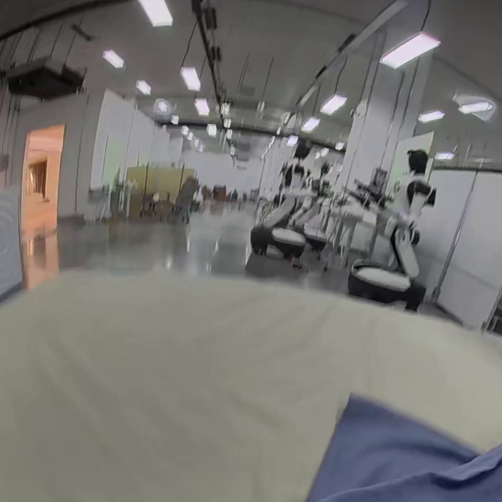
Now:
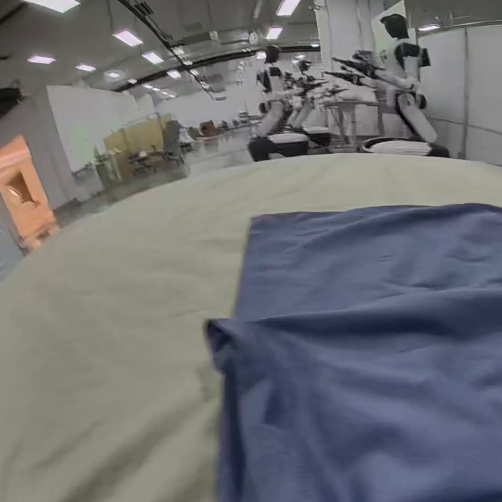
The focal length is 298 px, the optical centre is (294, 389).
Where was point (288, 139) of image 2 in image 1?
[288, 237]
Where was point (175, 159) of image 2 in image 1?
[181, 216]
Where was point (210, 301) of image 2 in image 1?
[242, 464]
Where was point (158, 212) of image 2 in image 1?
[181, 319]
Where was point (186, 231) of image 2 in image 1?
[212, 367]
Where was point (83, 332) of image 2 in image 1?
[135, 449]
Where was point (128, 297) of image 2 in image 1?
[172, 429]
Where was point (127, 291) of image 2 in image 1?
[170, 422]
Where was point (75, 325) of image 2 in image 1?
[124, 435]
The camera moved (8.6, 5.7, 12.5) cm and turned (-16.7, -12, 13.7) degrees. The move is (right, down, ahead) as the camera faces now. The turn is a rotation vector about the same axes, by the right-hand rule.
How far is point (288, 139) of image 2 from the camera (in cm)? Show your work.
Match in image 1: (288, 237)
Lens distortion: too large to triangulate
Depth ~ 269.8 cm
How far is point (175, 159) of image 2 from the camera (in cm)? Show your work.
Match in image 1: (181, 216)
Lens distortion: too large to triangulate
Depth ~ 487.9 cm
